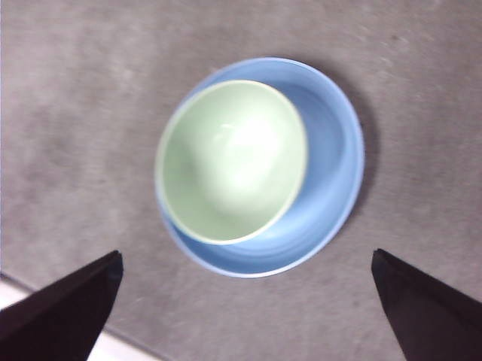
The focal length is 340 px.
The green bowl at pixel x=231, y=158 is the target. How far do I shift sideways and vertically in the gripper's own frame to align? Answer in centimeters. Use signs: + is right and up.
-1.6, -3.0
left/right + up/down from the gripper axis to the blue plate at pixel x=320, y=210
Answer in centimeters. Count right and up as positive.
+6.3, -5.8
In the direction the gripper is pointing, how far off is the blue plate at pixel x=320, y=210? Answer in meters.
0.158
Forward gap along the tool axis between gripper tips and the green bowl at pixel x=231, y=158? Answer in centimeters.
21.9
